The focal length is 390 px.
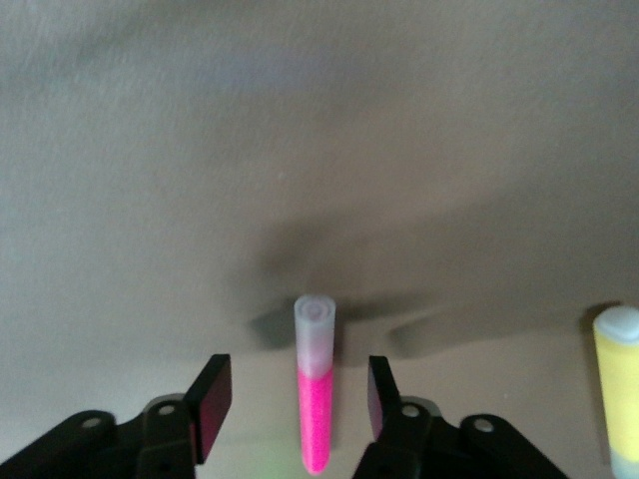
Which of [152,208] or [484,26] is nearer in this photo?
[484,26]

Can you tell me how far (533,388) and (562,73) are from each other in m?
0.136

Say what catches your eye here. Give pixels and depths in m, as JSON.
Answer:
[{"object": "pink marker", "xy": [316, 399], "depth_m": 0.173}]

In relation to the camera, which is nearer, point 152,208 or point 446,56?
point 446,56

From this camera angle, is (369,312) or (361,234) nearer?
(361,234)

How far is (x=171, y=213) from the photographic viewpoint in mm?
131

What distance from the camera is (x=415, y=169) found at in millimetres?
112

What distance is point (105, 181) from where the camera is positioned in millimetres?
125

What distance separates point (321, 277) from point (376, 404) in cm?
4.8

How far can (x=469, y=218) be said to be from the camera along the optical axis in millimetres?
120

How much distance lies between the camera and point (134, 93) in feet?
0.349

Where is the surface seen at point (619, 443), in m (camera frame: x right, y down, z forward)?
(0.133, 0.089, 0.172)

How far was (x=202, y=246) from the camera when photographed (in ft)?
0.454

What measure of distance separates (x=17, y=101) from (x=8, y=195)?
0.039 meters

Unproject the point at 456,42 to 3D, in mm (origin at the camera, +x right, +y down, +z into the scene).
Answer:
(32, -48, 91)

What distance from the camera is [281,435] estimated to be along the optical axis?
0.222 meters

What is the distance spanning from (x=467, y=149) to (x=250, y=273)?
86mm

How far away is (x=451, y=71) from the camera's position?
95 mm
